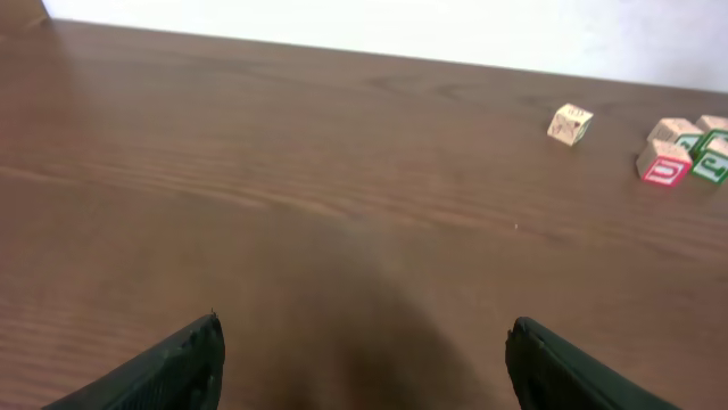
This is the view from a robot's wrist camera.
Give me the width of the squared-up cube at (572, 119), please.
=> Roughly 1.3 inches
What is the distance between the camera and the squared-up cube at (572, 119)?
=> Roughly 15.0 inches
